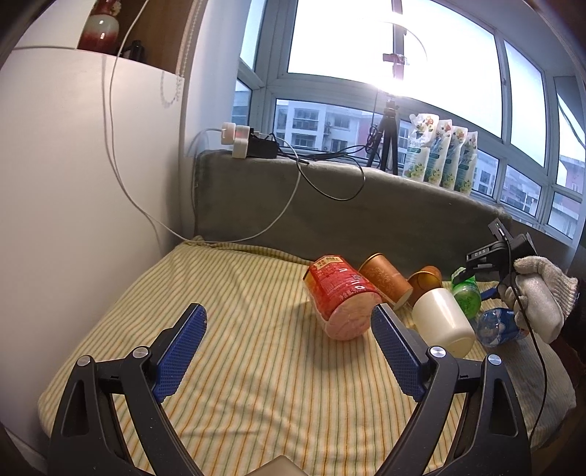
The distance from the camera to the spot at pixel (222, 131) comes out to 16 inches.
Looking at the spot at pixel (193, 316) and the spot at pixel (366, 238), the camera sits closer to the spot at pixel (193, 316).
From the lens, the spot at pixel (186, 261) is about 15 inches away.
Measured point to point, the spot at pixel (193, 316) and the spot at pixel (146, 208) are 15 inches apart.
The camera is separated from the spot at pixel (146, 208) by 15 inches.
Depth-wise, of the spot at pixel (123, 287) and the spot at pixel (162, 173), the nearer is the spot at pixel (123, 287).
